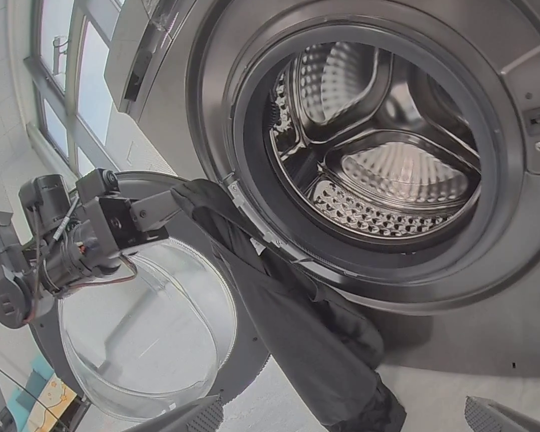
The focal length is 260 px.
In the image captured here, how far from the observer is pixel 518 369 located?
259 mm

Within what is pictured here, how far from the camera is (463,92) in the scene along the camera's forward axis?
16.0 cm

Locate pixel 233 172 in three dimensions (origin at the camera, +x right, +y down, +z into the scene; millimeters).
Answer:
(-54, -64, 399)

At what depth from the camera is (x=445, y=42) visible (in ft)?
0.496

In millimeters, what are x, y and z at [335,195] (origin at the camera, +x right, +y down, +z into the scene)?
(155, -53, 621)

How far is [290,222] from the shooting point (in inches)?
15.95

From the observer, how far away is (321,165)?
0.638 metres

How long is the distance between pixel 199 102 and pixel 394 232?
41.6cm

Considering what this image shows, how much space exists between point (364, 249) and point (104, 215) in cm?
34.8

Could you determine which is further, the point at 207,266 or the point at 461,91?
the point at 207,266

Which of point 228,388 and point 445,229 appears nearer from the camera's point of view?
point 445,229

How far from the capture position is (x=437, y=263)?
269 millimetres

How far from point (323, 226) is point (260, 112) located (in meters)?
0.201

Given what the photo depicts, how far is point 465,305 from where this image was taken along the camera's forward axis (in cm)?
26.5

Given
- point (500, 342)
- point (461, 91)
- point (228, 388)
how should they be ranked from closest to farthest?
1. point (461, 91)
2. point (500, 342)
3. point (228, 388)

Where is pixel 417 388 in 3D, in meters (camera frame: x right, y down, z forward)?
(0.296, 0.359, 0.405)

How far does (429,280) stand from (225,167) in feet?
1.093

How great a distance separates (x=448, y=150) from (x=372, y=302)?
332 mm

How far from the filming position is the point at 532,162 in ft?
0.484

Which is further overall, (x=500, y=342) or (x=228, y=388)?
(x=228, y=388)

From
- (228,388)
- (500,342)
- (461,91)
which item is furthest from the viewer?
(228,388)

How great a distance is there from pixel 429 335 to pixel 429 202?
30.1cm

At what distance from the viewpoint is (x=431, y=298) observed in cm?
30.4
